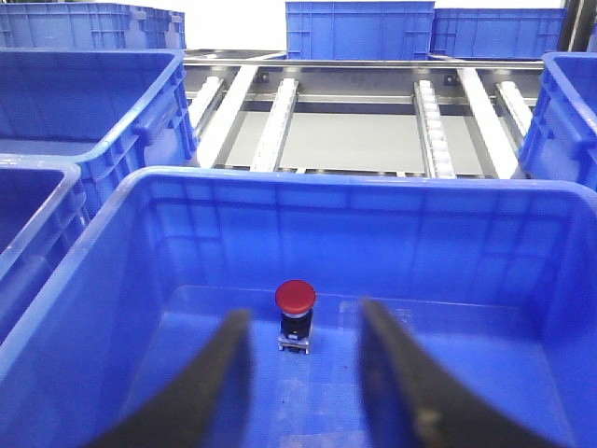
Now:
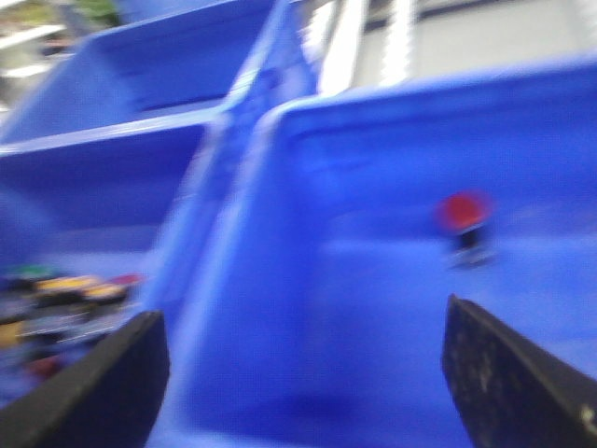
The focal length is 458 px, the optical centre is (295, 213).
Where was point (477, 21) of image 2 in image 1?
[343, 123]
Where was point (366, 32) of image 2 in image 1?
[247, 109]
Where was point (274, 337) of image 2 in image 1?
[85, 413]
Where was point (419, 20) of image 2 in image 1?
[295, 109]
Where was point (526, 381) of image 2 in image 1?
on the gripper
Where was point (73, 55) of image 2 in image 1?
out of view
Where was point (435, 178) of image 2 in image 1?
[280, 262]
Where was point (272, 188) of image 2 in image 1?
[115, 250]
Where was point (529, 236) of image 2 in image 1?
[353, 326]
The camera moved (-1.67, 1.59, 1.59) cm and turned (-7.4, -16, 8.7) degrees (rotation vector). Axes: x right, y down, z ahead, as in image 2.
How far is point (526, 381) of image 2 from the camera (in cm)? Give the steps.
Match in image 1: it moves with the camera, so can't triangulate
Depth by eye ≈ 7.9 cm
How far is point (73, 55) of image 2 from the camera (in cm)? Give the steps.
Match in image 1: out of view, so can't triangulate
Depth by eye ≈ 80.7 cm
